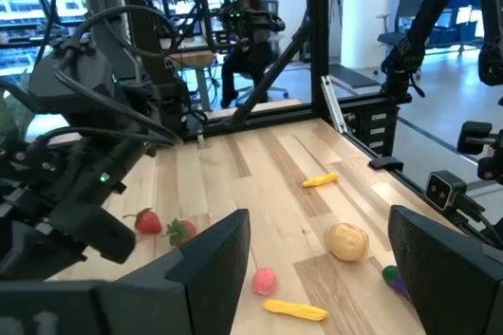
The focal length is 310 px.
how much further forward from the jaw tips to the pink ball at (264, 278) 179 mm.
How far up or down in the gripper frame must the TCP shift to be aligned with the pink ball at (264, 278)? Down 175 mm.
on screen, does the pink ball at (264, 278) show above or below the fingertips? Below.
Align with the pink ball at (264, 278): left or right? Left.
